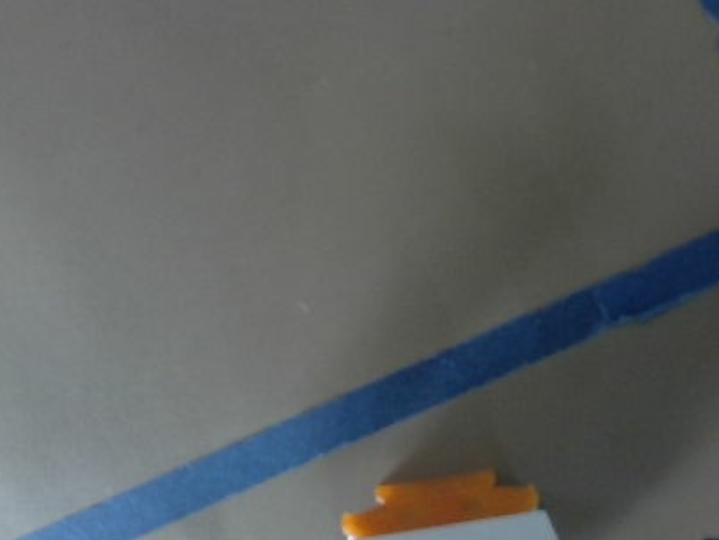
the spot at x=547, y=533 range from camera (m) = 0.135
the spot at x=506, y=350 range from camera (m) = 0.158
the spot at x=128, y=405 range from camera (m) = 0.162
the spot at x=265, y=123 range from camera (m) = 0.152
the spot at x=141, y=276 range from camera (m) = 0.157
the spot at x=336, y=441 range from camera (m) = 0.162
